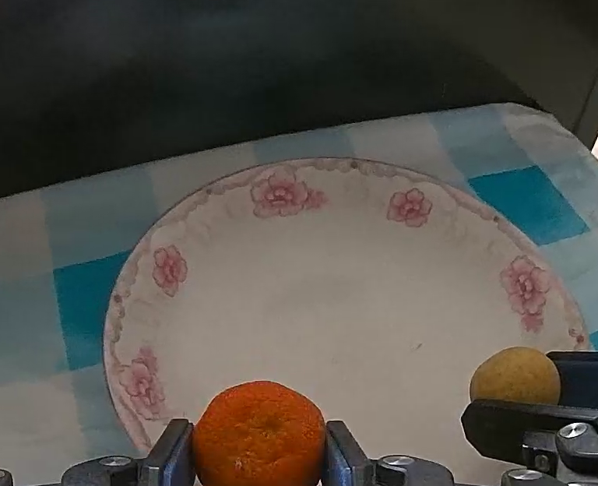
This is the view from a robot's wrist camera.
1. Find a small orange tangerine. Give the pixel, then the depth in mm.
(258, 446), 125 millimeters
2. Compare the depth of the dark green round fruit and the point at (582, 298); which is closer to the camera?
No dark green round fruit visible.
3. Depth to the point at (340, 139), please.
319 millimeters.
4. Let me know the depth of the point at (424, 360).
226 millimeters.
